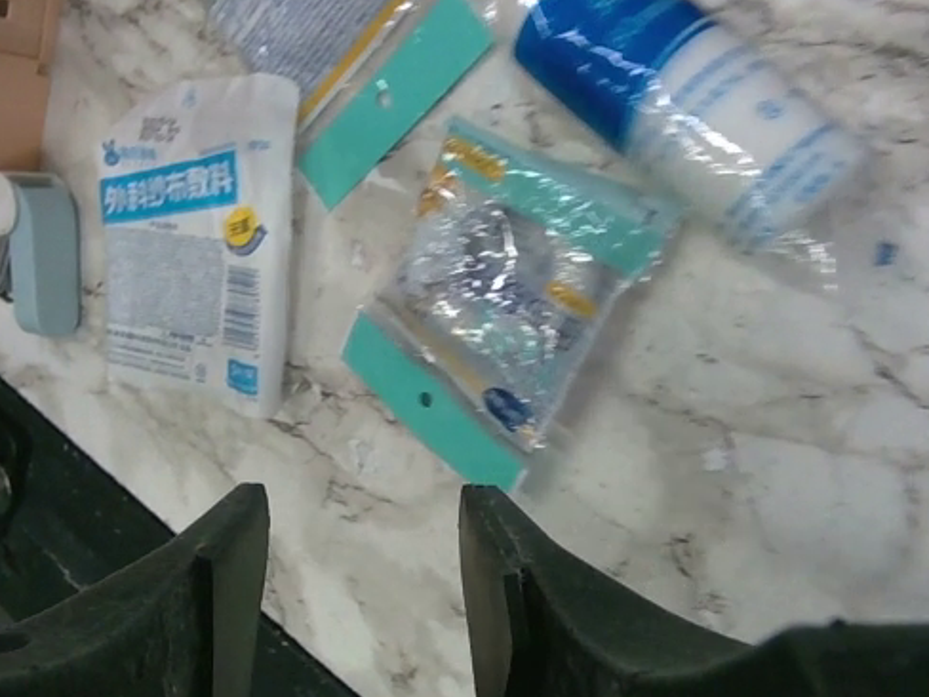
Operator: What's farther from the viewpoint: the white bottle at pixel (632, 58) or the teal-edged packet at pixel (476, 339)?
Robot: The teal-edged packet
Operator: What's the overall length of the teal-edged packet at pixel (476, 339) in cm?
Robot: 9.2 centimetres
Operator: What gripper opening do I need for the teal-edged packet at pixel (476, 339) in cm?
Robot: 6.0 centimetres
